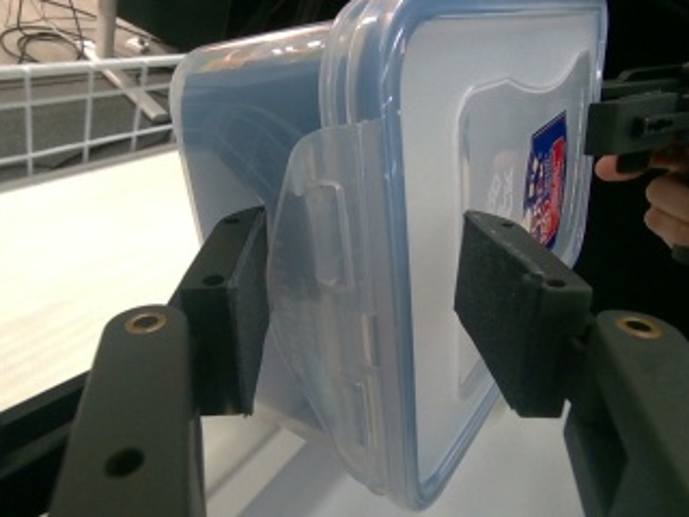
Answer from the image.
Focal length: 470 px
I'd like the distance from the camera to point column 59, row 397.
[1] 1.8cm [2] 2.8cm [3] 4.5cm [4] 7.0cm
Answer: [4] 7.0cm
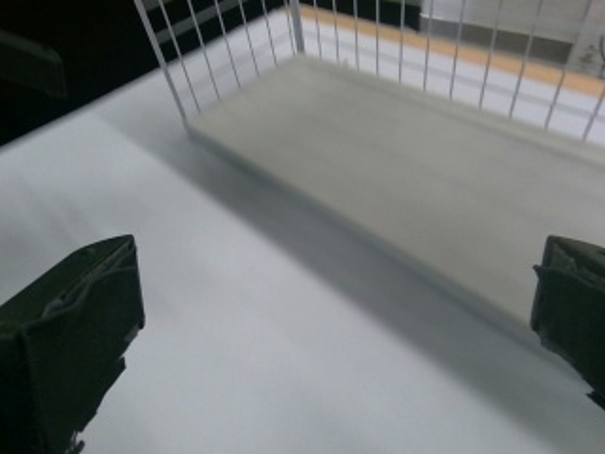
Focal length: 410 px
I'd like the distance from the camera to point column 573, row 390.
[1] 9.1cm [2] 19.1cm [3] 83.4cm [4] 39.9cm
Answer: [2] 19.1cm
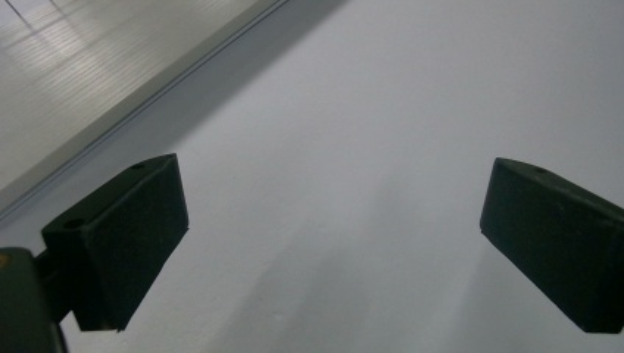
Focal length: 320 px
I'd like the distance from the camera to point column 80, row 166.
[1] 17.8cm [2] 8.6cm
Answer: [1] 17.8cm
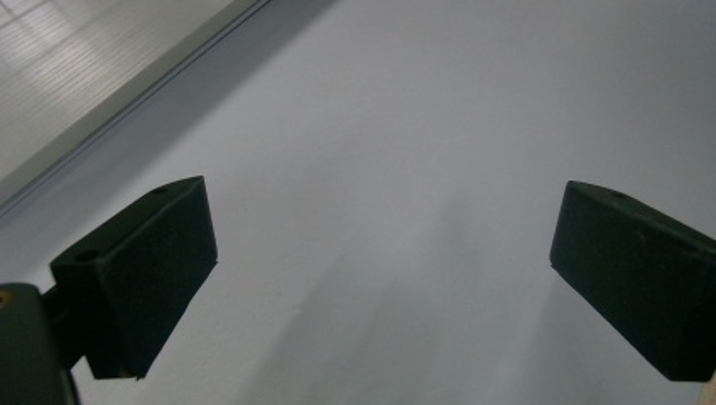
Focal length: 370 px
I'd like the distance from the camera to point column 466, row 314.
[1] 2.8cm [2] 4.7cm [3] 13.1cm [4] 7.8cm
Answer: [3] 13.1cm
